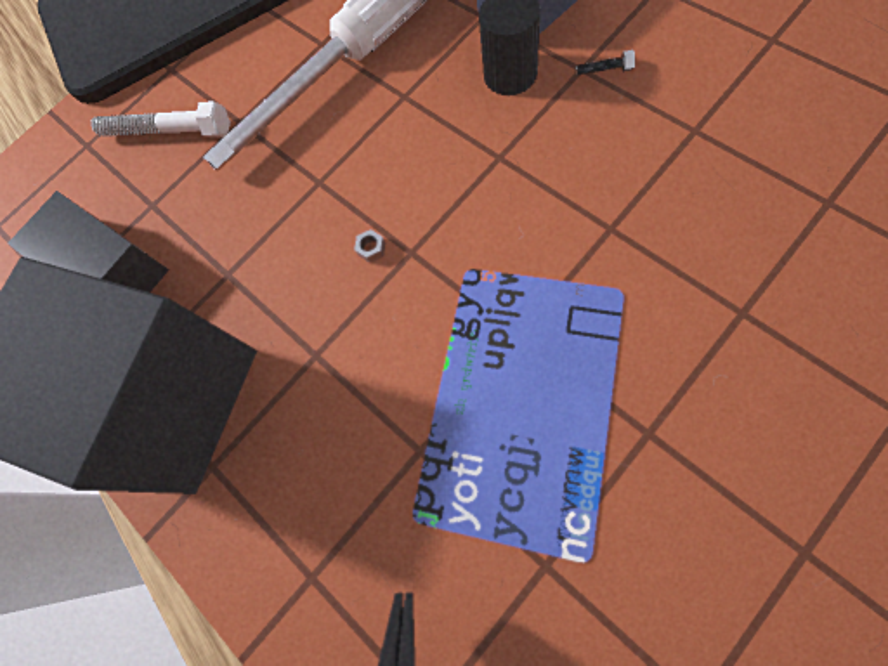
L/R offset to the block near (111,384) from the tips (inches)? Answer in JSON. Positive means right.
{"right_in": -2.9}
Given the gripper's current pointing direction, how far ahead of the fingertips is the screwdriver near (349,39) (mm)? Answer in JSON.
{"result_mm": 93}
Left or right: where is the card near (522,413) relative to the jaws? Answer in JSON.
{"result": "right"}
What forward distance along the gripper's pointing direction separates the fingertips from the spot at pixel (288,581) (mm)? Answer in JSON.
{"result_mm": 20}
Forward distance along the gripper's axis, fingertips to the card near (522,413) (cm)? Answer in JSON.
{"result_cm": 3.2}
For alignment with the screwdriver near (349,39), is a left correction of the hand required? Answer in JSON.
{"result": true}
